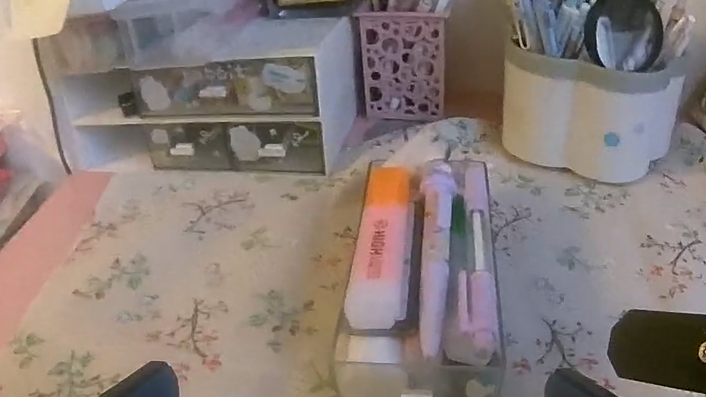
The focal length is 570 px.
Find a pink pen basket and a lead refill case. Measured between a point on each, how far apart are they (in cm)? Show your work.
Pink pen basket: at (402, 46), depth ≈ 43.2 cm
Lead refill case: at (385, 375), depth ≈ 23.0 cm
Offset in the image plane ≈ 21.1 cm
Depth offset = 43.2 - 23.0 = 20.2 cm
Distance = √(offset in the image plane² + depth offset²) = √(21.1² + 20.2²) = 29.2 cm
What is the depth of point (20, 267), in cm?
35.0
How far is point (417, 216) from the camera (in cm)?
28.6
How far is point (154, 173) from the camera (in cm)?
42.4
